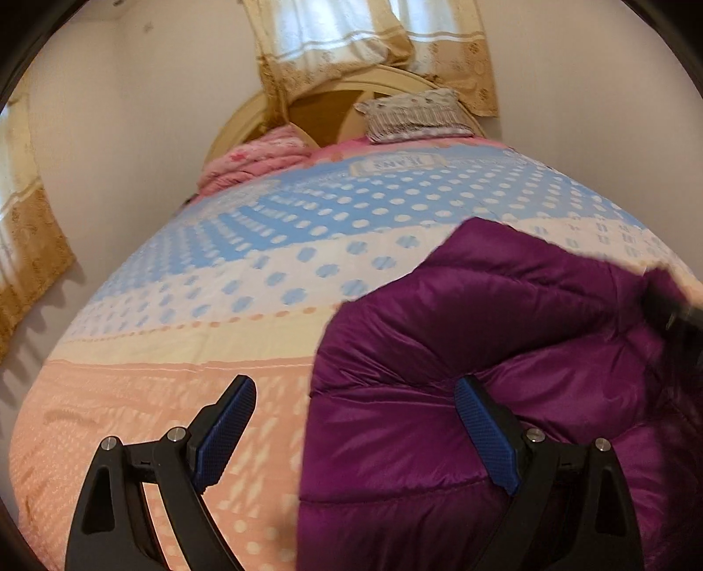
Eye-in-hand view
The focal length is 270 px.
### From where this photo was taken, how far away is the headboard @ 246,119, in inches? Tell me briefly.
51.7in.

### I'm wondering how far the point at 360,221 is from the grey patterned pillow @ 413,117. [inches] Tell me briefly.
About 43.4in apart.

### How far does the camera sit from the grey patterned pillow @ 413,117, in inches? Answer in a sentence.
That's 44.4in.

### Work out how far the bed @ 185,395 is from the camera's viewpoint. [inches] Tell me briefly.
Approximately 8.8in.

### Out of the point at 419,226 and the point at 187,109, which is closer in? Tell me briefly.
Looks like the point at 419,226.

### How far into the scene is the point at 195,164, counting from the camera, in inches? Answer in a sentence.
It's 59.5in away.

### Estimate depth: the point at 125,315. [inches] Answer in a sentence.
It's roughly 15.2in from the lens.

